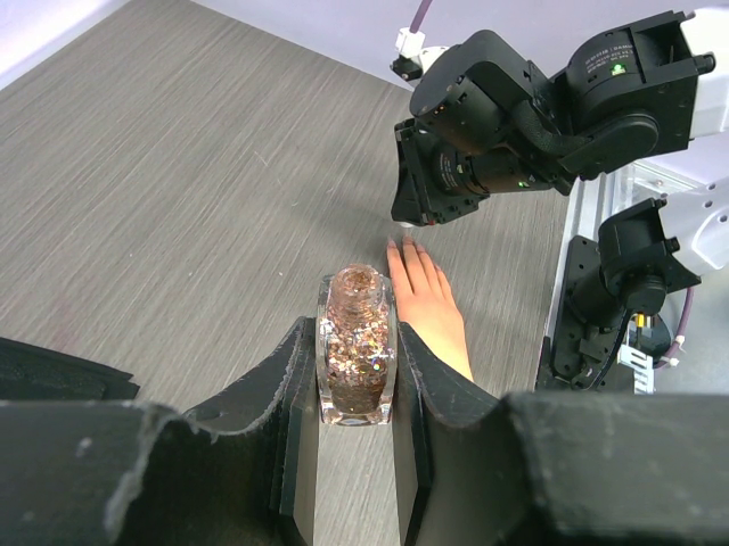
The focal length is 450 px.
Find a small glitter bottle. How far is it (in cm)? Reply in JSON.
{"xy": [355, 317], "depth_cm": 11.1}
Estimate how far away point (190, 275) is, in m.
0.453
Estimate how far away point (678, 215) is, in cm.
38.1
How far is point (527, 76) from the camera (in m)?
0.292
